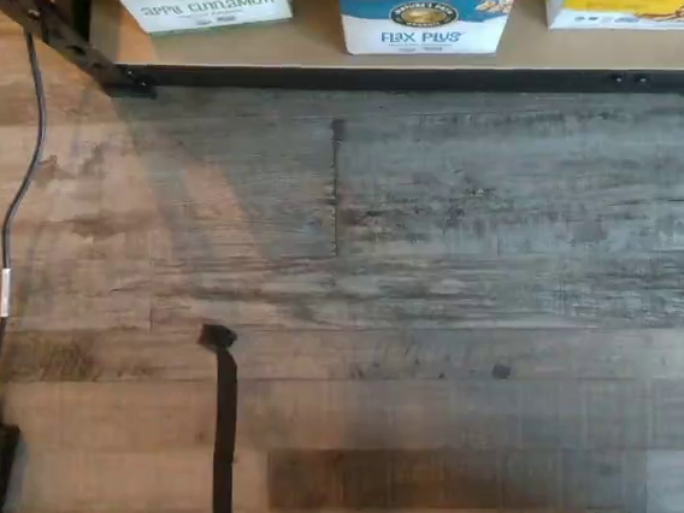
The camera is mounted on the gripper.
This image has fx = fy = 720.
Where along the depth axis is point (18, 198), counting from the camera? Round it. 0.72 meters.
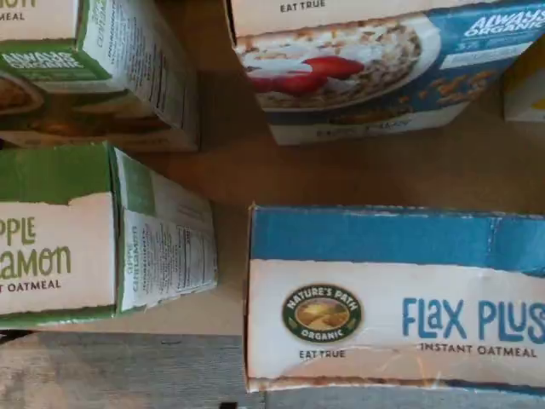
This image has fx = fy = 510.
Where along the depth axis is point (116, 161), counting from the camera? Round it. 0.20 meters.
